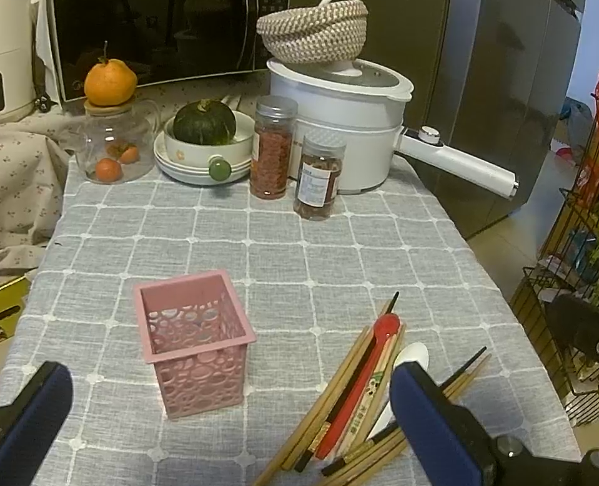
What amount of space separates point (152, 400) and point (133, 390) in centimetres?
2.0

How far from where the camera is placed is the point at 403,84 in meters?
0.551

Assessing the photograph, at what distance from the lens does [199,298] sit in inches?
12.00

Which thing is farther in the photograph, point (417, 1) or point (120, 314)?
point (417, 1)

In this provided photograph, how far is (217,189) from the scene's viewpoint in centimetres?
57.2

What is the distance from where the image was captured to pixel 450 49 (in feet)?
2.016

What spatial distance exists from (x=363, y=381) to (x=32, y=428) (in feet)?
1.048

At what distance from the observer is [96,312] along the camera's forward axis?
361 mm

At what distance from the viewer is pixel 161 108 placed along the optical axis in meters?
0.659

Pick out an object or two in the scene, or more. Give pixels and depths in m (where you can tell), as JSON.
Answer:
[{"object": "squash", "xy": [203, 134], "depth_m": 0.545}, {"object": "pink perforated holder", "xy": [193, 339]}, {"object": "glass jar", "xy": [111, 147]}, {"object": "white electric pot", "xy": [339, 128], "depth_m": 0.523}, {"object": "red spoon", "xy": [361, 371], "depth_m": 0.356}, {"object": "white spoon", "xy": [408, 358]}]

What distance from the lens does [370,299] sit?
0.441 meters

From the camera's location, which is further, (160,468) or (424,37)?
(424,37)

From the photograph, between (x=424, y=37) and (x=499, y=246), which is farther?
(x=499, y=246)

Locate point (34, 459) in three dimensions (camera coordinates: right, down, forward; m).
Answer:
(-0.062, 0.053, 0.065)

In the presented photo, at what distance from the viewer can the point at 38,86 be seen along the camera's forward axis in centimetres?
55.6

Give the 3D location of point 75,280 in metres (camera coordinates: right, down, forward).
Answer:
(-0.256, 0.042, 0.387)

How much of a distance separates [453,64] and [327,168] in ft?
1.217

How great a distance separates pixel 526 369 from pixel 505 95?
0.639m
